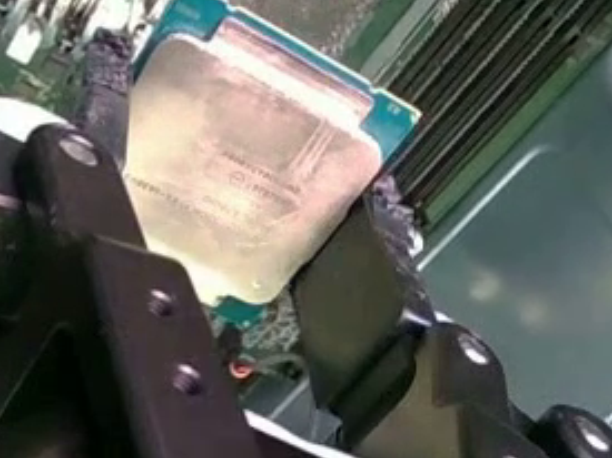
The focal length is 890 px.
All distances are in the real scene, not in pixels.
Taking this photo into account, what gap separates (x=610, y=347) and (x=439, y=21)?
0.10 meters

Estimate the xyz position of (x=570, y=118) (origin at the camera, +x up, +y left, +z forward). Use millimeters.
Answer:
(33, -77, 277)

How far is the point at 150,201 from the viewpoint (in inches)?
5.75

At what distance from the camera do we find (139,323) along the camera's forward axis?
3.13 inches

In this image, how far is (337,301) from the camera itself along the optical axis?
0.15m

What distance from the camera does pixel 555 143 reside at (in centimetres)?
28.0

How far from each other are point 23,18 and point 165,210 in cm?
11.7

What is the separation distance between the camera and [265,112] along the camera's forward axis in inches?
5.51

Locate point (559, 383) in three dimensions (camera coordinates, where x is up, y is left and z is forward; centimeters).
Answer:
(-3.9, -6.3, 23.4)

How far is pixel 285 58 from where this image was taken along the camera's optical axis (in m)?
0.14

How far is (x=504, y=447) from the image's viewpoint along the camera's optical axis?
0.329 ft

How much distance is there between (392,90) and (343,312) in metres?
0.14

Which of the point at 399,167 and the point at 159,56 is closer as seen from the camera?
the point at 159,56

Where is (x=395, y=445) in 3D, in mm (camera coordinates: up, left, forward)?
(-27, -11, 113)

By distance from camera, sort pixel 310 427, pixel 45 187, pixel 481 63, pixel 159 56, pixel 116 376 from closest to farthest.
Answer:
pixel 116 376 → pixel 45 187 → pixel 159 56 → pixel 481 63 → pixel 310 427

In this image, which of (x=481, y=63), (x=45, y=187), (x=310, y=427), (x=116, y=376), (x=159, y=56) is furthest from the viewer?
(x=310, y=427)

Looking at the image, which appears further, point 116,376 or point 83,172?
point 83,172

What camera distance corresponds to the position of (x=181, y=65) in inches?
5.29

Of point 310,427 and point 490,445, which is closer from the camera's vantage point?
point 490,445

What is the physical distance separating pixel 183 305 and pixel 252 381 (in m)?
0.28

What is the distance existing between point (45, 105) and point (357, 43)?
96 millimetres

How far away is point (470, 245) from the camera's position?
0.29m
